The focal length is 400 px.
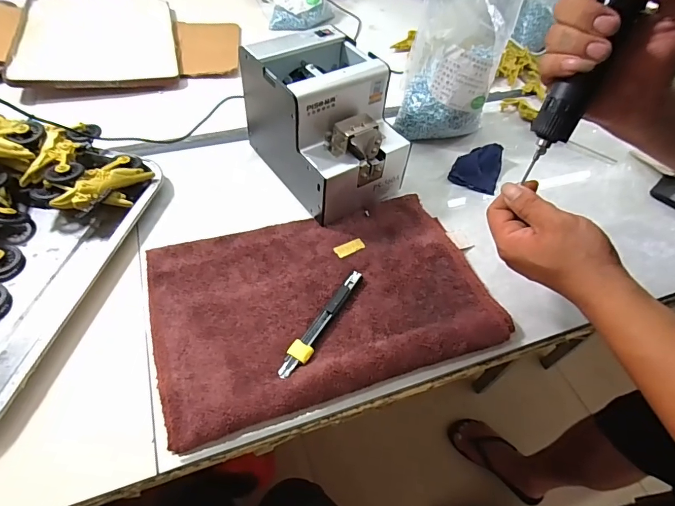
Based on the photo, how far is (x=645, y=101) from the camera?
1.114 feet

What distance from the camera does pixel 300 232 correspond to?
0.471 meters

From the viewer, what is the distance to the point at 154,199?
0.488m

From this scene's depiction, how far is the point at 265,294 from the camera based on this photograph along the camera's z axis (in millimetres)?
419

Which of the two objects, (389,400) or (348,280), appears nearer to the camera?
(389,400)

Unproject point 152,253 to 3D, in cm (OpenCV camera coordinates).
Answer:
(-20.1, 0.0, 43.8)

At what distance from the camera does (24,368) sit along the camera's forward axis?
1.138 ft

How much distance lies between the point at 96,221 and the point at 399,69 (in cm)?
56.0

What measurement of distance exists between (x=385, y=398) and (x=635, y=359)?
202 millimetres

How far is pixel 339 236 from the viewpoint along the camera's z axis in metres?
0.472

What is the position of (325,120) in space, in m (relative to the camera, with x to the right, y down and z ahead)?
(-0.014, -0.148, 0.449)

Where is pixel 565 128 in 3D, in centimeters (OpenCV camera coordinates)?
(19.9, -10.9, 35.2)

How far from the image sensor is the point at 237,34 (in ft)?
2.511

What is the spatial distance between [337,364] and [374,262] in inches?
5.11

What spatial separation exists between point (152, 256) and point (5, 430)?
190 mm

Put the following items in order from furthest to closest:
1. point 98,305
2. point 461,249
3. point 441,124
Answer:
point 441,124 → point 461,249 → point 98,305

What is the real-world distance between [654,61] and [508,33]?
21.8 cm

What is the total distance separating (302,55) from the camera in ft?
1.559

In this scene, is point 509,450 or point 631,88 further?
point 509,450

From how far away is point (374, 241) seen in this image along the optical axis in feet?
1.544

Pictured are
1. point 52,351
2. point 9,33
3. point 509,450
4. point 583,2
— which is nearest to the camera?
point 583,2

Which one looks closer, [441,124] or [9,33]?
[441,124]

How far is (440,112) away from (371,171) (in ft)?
0.558
